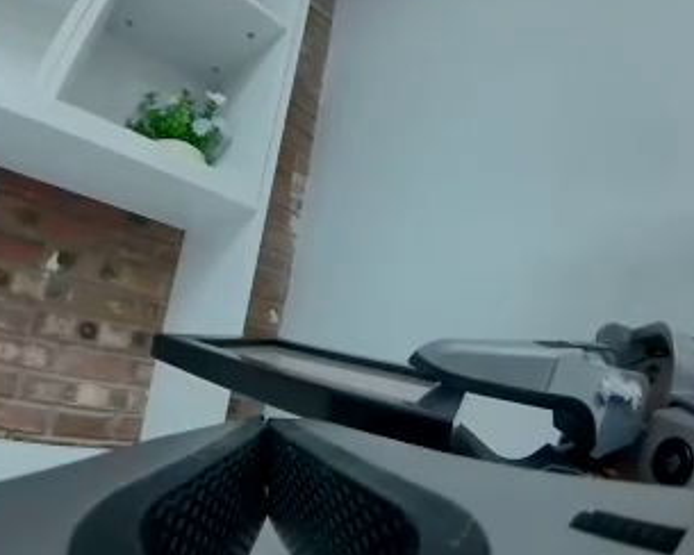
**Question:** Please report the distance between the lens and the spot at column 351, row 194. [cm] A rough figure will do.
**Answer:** 84 cm

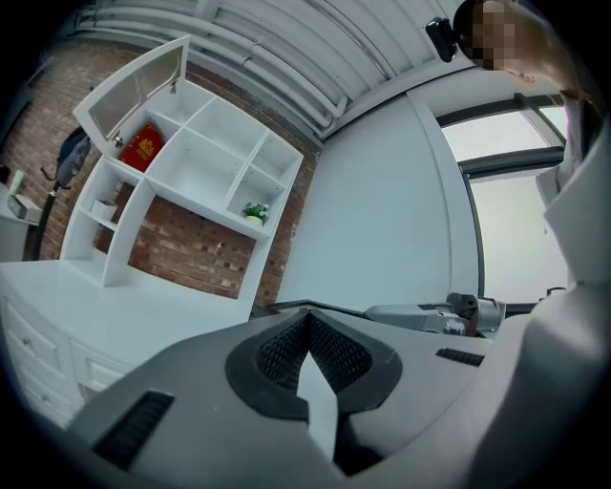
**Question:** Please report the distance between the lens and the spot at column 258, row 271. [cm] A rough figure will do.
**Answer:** 79 cm

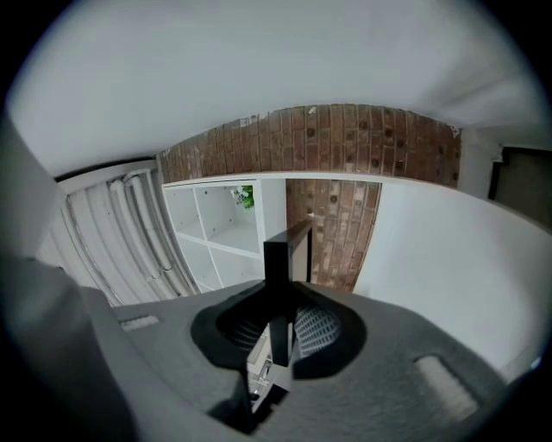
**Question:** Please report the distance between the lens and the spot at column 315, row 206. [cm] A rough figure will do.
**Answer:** 68 cm

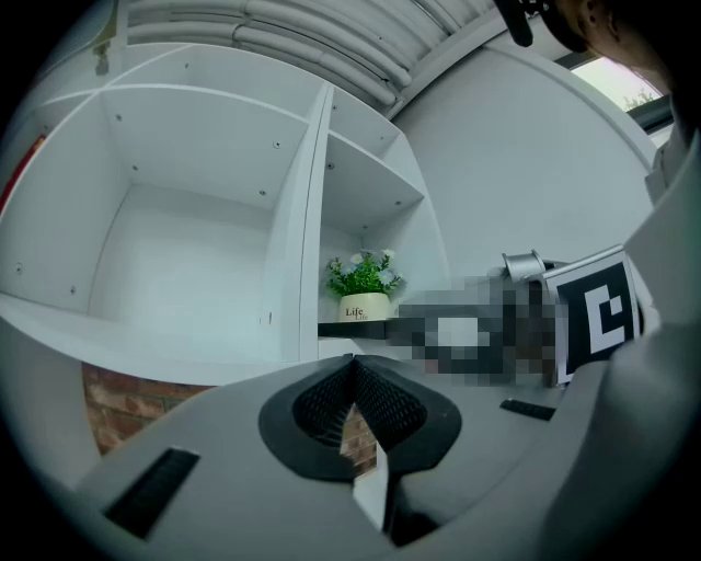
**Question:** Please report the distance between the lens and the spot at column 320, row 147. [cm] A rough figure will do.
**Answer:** 19 cm

